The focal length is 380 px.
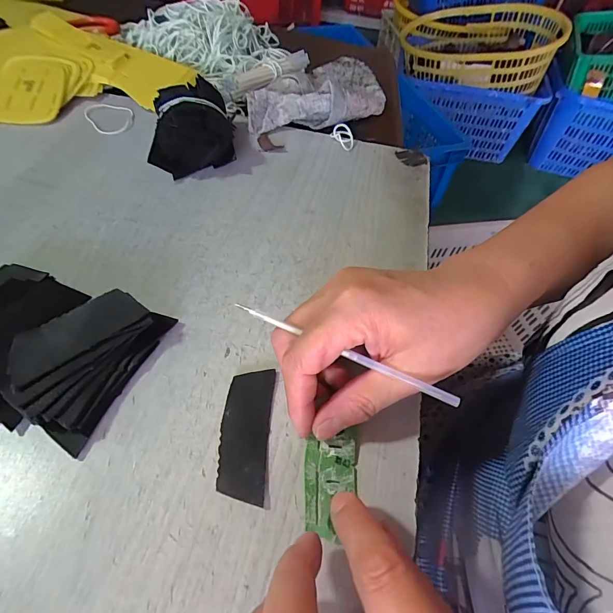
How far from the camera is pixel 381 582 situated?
0.426 ft

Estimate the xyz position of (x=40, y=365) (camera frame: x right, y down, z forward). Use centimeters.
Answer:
(-14.5, 3.2, 20.8)

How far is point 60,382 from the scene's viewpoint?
207 millimetres

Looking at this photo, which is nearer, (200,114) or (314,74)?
(200,114)

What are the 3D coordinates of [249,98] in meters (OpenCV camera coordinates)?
(-0.058, -0.211, 0.388)

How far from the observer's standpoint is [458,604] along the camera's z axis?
9.42 inches

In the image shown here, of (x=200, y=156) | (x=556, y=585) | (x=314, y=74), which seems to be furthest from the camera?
(x=314, y=74)

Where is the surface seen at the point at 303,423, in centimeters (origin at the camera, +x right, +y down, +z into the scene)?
(-0.2, 6.1, 19.9)

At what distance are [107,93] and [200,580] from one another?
462mm

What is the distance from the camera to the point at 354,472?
8.06 inches

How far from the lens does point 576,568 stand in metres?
0.158

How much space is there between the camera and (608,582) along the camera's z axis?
0.144m

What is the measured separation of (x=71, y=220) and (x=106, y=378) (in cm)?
15.9

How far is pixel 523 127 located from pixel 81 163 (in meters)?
1.810

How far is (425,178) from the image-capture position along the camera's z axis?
37.0 centimetres

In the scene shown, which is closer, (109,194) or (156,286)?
(156,286)

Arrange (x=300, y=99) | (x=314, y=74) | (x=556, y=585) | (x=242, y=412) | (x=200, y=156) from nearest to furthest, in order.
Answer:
(x=556, y=585), (x=242, y=412), (x=200, y=156), (x=300, y=99), (x=314, y=74)

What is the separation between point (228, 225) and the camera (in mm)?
316

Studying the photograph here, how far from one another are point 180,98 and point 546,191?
74.76 inches

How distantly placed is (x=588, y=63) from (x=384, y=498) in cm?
186.7

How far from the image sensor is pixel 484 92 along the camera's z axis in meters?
1.513

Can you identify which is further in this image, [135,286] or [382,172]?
[382,172]

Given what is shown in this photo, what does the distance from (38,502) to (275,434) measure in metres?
0.121
